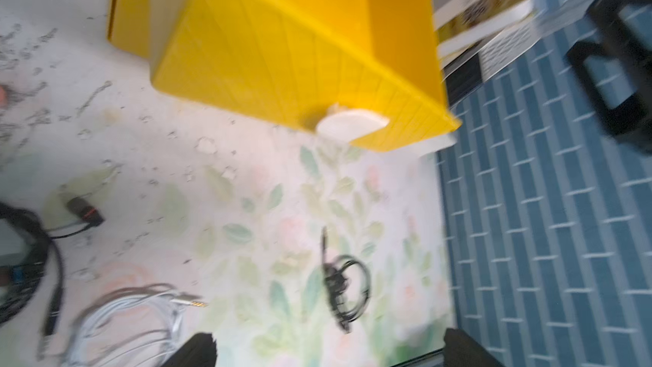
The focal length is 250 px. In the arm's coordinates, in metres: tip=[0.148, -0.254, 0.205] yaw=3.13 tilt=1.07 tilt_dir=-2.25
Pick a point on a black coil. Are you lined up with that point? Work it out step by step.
Black coil: at (344, 289)
Going straight down, the gripper lands at: (158, 300)
Offset right in the image ≈ 0.230 m
Offset up in the image ≈ -0.001 m
Image right, in the arm's axes = (cos(yaw), sin(yaw)) = (cos(3.13), sin(3.13)) = (-1.000, 0.012)
Image up, in the arm's axes = (-sin(yaw), cos(yaw)) = (-0.012, -1.000)
Move = offset right · image right + offset up · image up = 0.230 · (-1.000, 0.012) + (-0.001) · (-0.012, -1.000) = (-0.230, 0.004) m
Goal = tip + move = (0.148, -0.254) + (-0.230, 0.004) = (-0.082, -0.250) m
Length of the move = √((-0.230)² + 0.004²) = 0.230 m
Lined up (within 0.02 m)? 0.230 ≥ 0.02, so no
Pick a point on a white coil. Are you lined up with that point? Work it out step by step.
White coil: at (125, 325)
Going straight down, the gripper lands at: (158, 300)
Offset right in the image ≈ -0.020 m
Offset up in the image ≈ -0.015 m
Image right, in the arm's axes = (cos(yaw), sin(yaw)) = (cos(3.13), sin(3.13)) = (-1.000, 0.012)
Image up, in the arm's axes = (-sin(yaw), cos(yaw)) = (-0.012, -1.000)
Move = offset right · image right + offset up · image up = -0.020 · (-1.000, 0.012) + (-0.015) · (-0.012, -1.000) = (0.020, 0.015) m
Goal = tip + move = (0.148, -0.254) + (0.020, 0.015) = (0.168, -0.239) m
Length of the move = √(0.020² + 0.015²) = 0.025 m
Lined up (within 0.02 m)? 0.025 ≥ 0.02, so no
